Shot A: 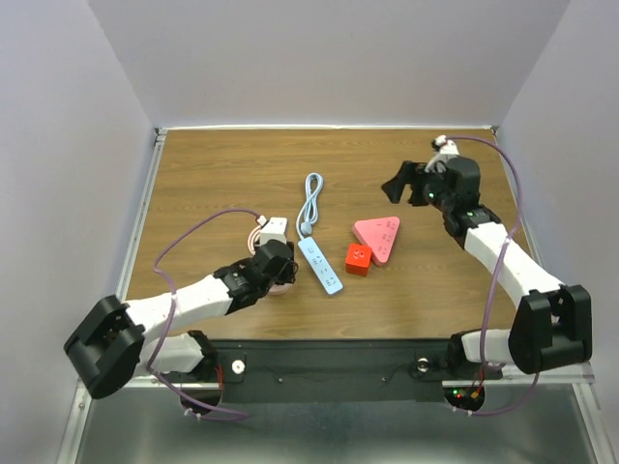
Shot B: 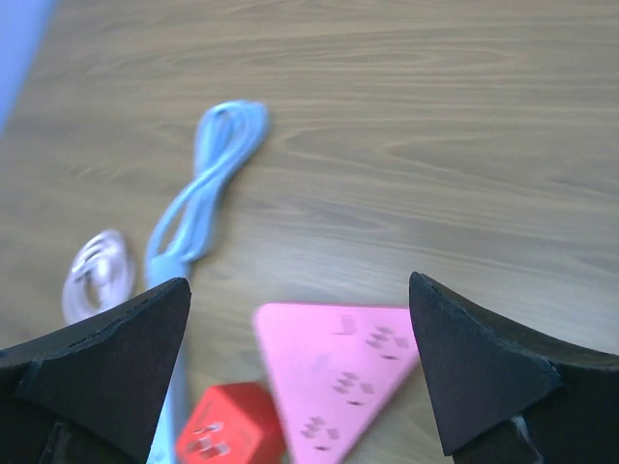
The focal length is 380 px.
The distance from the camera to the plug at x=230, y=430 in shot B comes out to 27 centimetres.
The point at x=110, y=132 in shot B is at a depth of 51 centimetres.
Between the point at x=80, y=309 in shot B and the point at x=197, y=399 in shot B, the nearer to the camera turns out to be the point at x=197, y=399 in shot B.
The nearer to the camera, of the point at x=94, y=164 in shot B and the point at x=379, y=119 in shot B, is the point at x=379, y=119 in shot B.
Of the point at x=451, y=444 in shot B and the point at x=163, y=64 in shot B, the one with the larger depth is the point at x=163, y=64 in shot B.
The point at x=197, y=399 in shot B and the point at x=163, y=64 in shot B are 42 centimetres apart.
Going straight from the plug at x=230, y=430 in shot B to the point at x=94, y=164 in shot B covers 41 centimetres.
